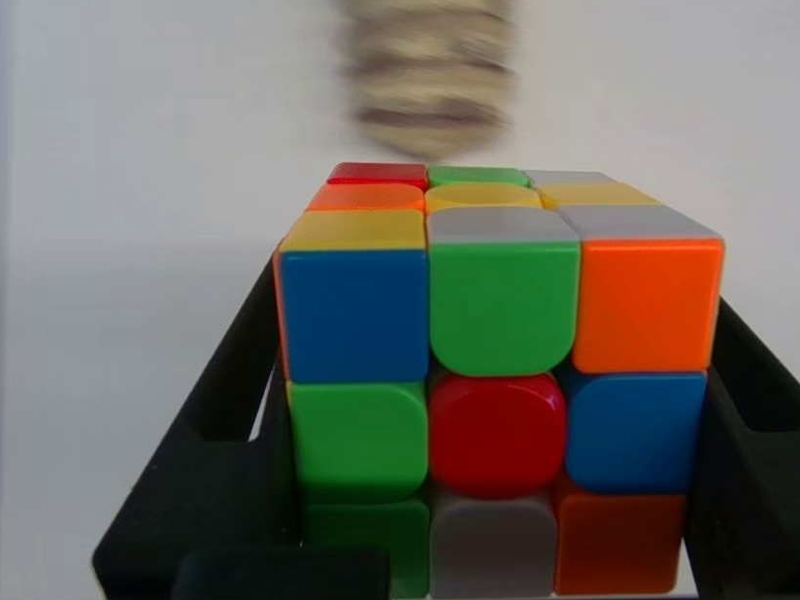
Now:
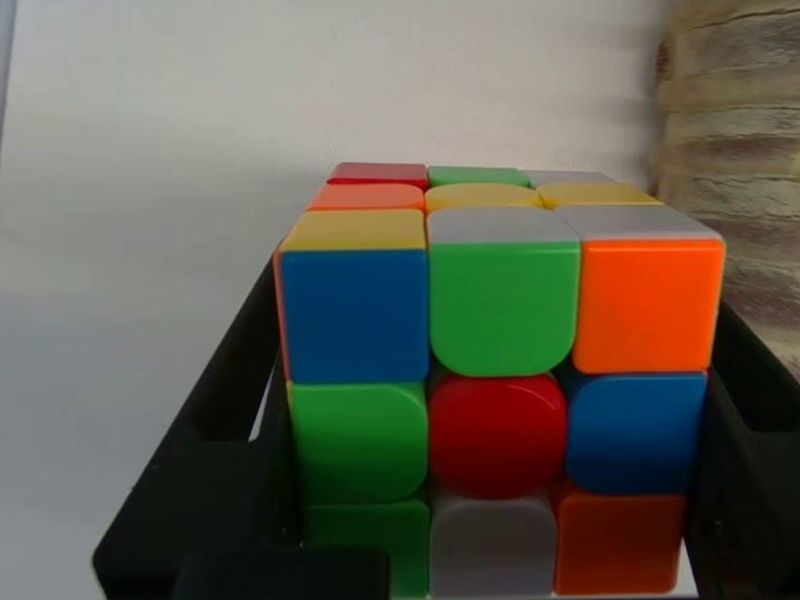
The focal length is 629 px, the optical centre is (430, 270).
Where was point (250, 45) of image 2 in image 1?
[131, 6]
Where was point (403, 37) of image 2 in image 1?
out of view
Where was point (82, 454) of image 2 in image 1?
[60, 272]
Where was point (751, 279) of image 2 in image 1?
[381, 62]
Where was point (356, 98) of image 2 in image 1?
[194, 25]
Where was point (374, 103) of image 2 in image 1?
[204, 26]
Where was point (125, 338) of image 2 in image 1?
[79, 194]
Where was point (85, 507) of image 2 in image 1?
[65, 305]
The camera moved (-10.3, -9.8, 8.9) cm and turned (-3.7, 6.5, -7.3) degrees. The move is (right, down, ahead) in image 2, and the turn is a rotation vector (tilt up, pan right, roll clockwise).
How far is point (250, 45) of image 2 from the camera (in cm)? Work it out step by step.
Same point in image 1: (131, 6)
Lens distortion: small
With the camera's turn undone = (131, 6) rotated by (3.7, -6.5, 7.3) degrees = (70, -106)
Shift in x = 70 - 250 = -180 px
Pixels from centre = 70 - 430 = -360 px
Depth = (focal length · move right - pixels from centre · move ahead) / shift = (629 · (-10.3) - (-360) · 8.9) / (-180) = (-6478.7 - (-3204)) / (-180) = -3274.7 / (-180) = 18.2 cm
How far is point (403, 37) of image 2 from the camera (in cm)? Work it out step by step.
Same point in image 1: out of view, so can't triangulate
Estimated depth ≈ 17.6 cm
